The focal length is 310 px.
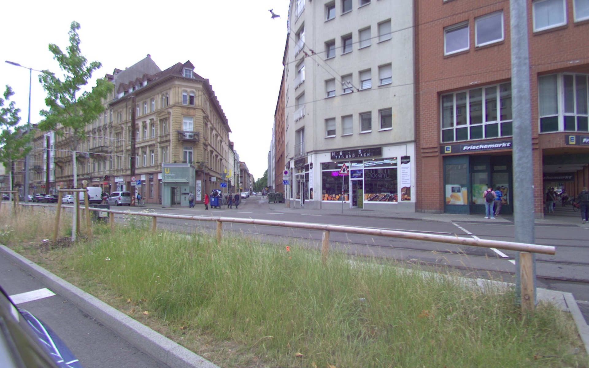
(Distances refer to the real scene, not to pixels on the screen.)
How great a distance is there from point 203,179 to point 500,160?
31.7m

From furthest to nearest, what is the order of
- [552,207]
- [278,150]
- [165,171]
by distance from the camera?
[278,150]
[165,171]
[552,207]

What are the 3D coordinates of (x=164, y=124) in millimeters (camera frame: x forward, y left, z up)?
(39239, 16021, 7316)

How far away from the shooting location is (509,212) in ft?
59.8

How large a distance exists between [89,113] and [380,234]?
9678mm

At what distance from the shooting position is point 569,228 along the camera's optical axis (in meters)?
13.1

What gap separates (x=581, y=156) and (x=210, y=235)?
20.7m

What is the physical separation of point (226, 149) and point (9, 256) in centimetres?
6316

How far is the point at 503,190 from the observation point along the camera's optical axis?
727 inches

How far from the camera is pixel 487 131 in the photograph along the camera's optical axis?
57.4 feet

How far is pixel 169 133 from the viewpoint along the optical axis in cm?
3842

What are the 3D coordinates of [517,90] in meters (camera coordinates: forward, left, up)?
(3.17, -2.35, 0.93)

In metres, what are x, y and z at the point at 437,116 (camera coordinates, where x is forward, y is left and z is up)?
(18.61, -8.96, 3.93)

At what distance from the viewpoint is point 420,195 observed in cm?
1938

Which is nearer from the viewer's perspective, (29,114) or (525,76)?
(525,76)

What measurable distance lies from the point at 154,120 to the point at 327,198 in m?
29.0

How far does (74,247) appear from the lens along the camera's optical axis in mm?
6517

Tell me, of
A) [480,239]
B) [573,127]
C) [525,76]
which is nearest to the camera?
[525,76]

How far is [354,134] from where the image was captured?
21.9 m

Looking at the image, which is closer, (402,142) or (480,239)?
(480,239)

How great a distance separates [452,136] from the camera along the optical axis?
18.6 metres

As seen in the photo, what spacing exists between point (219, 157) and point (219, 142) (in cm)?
267

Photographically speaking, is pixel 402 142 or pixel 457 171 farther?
pixel 402 142
